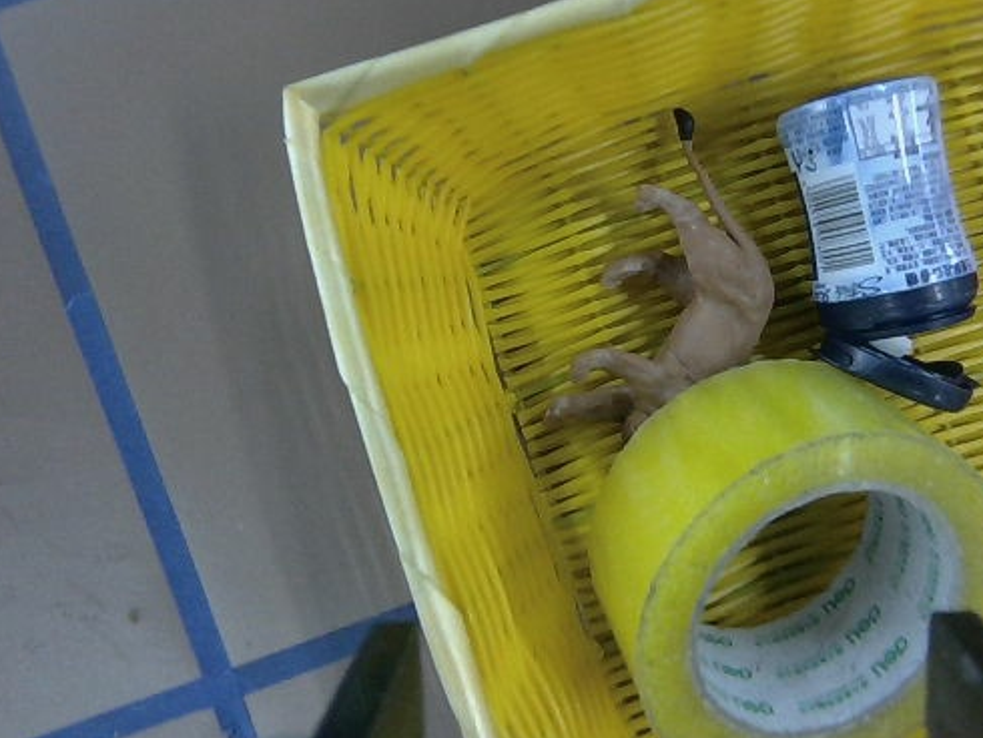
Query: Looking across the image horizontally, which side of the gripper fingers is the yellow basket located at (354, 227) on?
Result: left
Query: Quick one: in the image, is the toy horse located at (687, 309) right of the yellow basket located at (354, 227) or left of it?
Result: right
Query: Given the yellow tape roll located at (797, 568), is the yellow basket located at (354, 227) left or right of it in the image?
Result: left
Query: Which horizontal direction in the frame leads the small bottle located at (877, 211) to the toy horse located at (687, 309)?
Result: left
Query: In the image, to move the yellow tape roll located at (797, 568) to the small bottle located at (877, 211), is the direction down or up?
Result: up
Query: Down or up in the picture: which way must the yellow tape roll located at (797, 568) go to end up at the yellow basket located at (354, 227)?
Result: up
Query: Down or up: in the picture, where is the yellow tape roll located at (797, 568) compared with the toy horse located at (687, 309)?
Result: down
